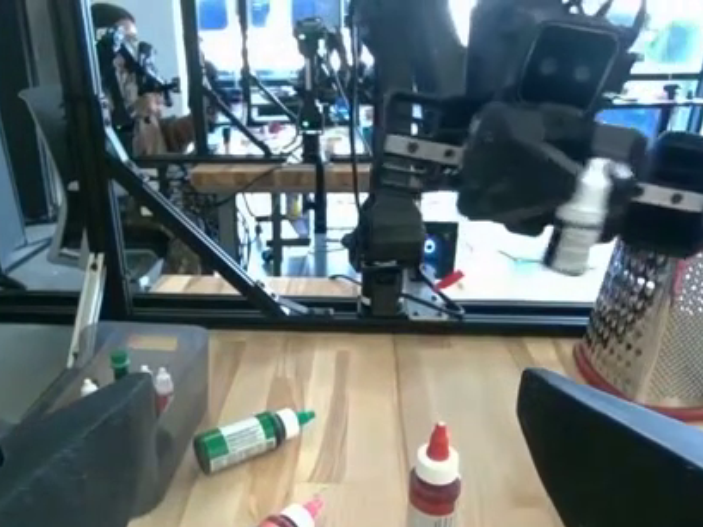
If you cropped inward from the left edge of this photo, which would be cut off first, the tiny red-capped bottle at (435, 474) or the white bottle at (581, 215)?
the tiny red-capped bottle
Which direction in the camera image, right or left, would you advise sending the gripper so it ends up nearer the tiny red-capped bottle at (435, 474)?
right
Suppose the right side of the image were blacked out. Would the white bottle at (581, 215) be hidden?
yes
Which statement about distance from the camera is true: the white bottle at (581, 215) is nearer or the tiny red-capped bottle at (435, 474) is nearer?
the white bottle is nearer
